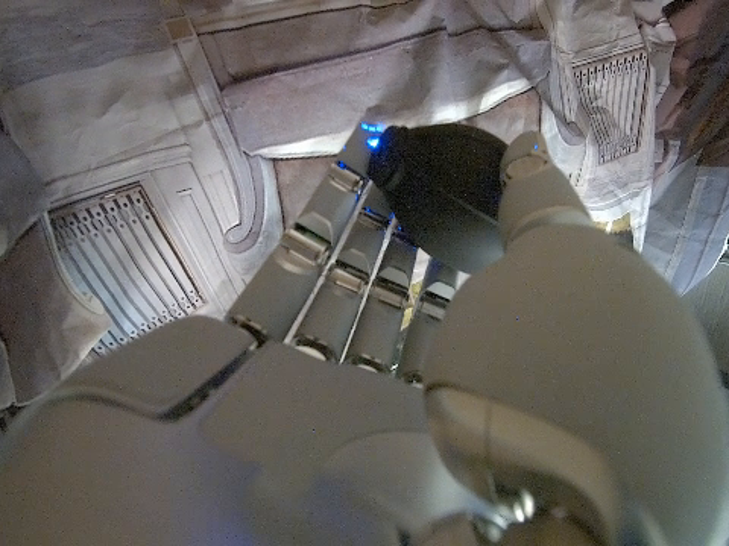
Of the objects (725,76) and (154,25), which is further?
(725,76)

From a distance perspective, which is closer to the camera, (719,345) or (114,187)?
(114,187)

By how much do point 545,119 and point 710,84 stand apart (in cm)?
52.7

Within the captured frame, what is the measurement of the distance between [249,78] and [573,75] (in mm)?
577

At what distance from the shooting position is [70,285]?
42.2 cm

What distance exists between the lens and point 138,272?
0.436 meters

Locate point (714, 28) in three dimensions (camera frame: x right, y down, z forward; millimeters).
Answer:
(779, -504, 703)

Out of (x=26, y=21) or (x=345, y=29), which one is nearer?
(x=26, y=21)

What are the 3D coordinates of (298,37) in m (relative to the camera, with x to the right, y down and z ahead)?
(-0.079, -0.268, 0.437)

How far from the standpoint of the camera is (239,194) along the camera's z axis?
476mm

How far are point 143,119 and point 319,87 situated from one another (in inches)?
8.13

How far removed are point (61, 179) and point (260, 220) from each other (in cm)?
21.0

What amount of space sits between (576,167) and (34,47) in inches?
31.49

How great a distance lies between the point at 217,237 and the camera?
0.485m

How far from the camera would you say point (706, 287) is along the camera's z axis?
1522 mm

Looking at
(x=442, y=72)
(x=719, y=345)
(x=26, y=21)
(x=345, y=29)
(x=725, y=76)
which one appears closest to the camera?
(x=26, y=21)

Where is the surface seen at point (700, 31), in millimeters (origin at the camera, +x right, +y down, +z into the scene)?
(740, -491, 696)

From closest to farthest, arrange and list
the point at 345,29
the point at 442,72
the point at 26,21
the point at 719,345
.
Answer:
the point at 26,21, the point at 345,29, the point at 442,72, the point at 719,345

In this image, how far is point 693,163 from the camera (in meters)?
0.801

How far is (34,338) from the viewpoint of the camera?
45.4 centimetres

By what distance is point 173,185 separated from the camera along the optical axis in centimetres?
42.2

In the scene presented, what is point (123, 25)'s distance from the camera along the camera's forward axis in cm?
38.7

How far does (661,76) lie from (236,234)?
886 mm
